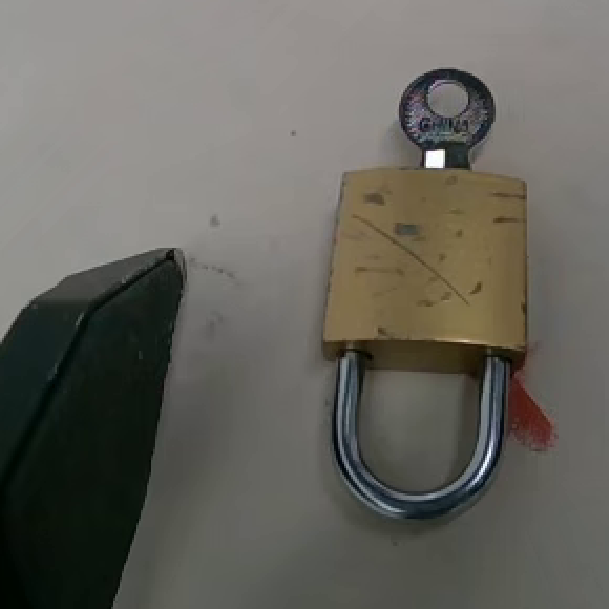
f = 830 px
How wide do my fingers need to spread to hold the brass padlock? 0.9in
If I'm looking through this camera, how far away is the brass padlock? 3.8in
